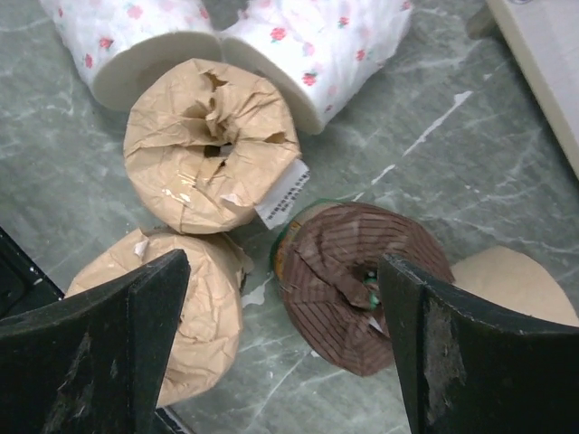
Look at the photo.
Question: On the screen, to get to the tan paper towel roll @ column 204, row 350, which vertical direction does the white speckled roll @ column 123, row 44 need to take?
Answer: down

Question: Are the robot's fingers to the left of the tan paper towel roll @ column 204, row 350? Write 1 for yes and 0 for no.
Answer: 0

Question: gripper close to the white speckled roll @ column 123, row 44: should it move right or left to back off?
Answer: right

